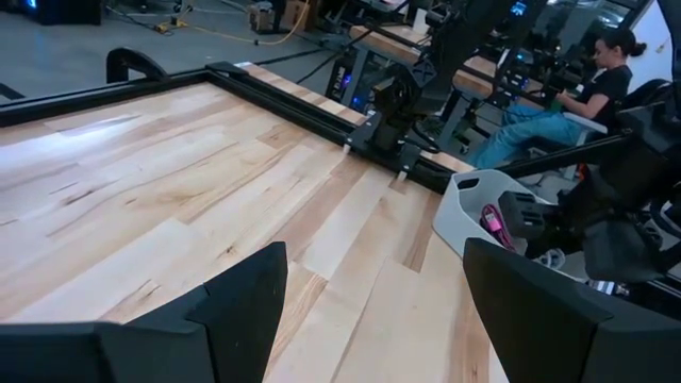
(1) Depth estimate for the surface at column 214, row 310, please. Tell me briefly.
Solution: About 0.2 ft from the camera.
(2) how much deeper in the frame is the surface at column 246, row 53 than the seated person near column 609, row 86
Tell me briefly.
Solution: Estimated 5.0 ft.
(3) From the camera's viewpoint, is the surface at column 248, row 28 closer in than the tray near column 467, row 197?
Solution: Nope
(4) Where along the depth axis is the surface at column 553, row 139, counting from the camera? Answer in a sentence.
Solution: It's roughly 6.5 ft from the lens.
